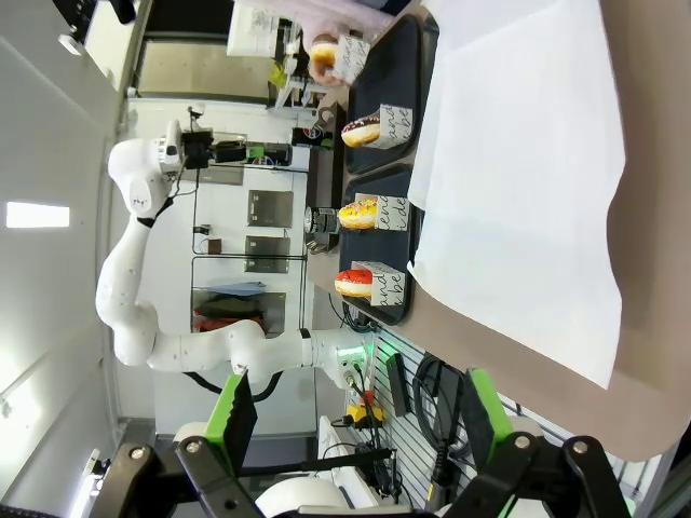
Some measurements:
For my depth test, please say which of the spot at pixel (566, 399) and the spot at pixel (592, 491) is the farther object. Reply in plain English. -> The spot at pixel (566, 399), it's more distant.
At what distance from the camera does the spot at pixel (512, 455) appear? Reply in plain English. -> 3.4 inches, roughly.
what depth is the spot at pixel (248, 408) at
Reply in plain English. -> Around 5.2 inches.
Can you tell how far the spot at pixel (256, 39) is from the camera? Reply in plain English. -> 76.6 inches, roughly.
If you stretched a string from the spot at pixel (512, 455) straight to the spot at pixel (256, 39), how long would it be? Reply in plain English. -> They're about 93.2 inches apart.
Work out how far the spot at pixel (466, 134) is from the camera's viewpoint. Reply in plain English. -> 16.8 inches or so.
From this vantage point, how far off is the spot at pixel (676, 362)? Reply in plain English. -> Roughly 8.0 inches.
